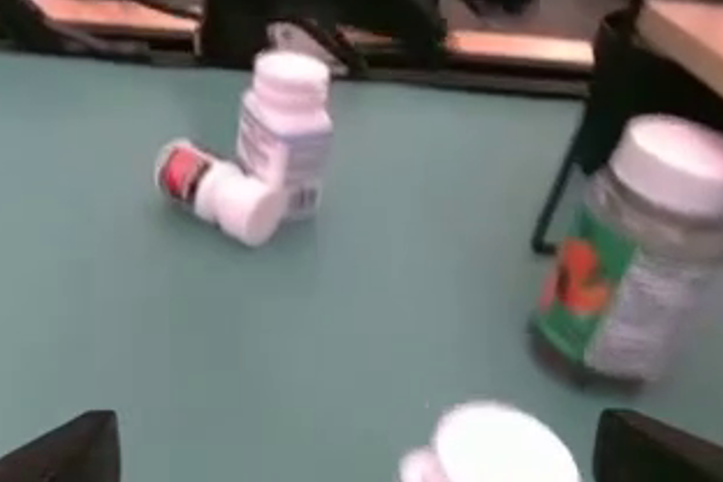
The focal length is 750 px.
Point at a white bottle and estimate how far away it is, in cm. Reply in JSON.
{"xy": [283, 147], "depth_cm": 39.4}
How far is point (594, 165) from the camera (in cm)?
51.2
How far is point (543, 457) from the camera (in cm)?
20.2
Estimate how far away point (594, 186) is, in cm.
32.5
